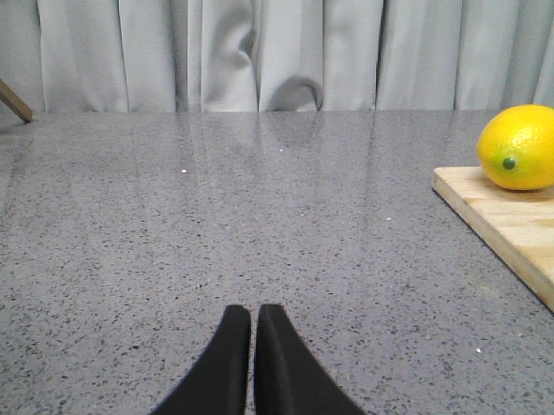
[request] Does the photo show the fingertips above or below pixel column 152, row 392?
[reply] Above.
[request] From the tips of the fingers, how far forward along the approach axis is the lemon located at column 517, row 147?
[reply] About 8.9 inches.
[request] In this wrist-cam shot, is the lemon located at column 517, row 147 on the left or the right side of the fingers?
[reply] Right.
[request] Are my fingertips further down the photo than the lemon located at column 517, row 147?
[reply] Yes.
